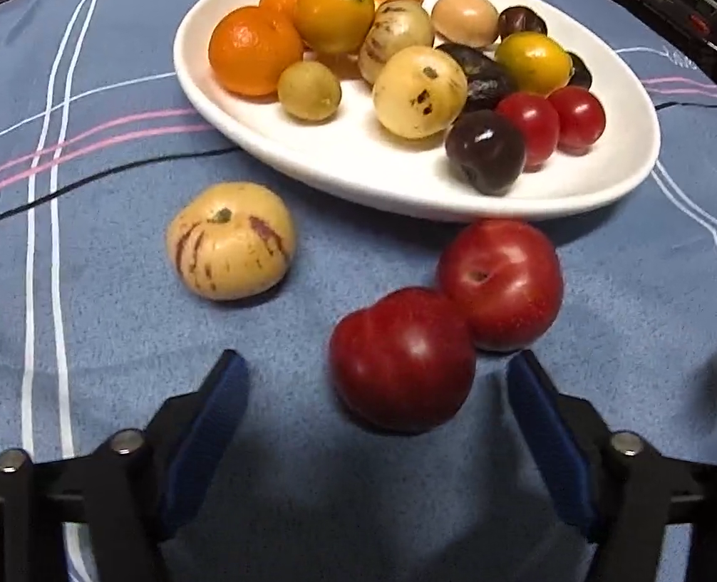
Where in the image can you see any red plums?
(403, 358)
For this image, is the white plate located at (626, 173) less than 0.08 m away from the camera? Write 1 for yes and 0 for no.
0
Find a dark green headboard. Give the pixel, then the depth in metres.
not found
how about pixel (269, 273), is it farther than 0.2 m from the camera
Write 1 for yes and 0 for no.
0
How do pixel (348, 326) and pixel (111, 136) compare, which is closer to the camera?
pixel (348, 326)
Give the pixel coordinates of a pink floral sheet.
no pink floral sheet in view
